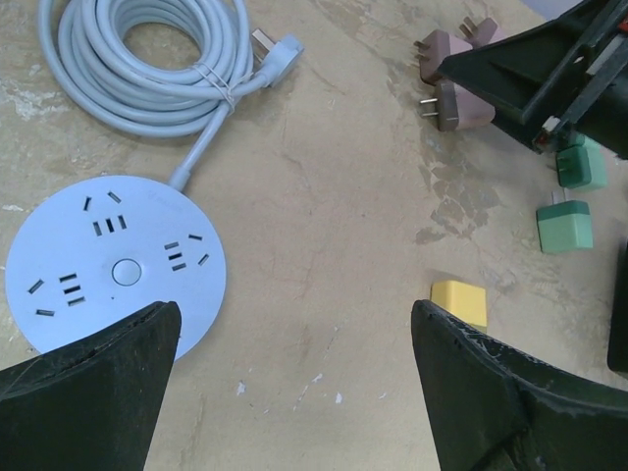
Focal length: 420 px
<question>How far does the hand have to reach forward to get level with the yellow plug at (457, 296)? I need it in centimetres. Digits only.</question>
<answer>10.5</answer>
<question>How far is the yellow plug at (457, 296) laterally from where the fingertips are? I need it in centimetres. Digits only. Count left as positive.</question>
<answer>-11.8</answer>
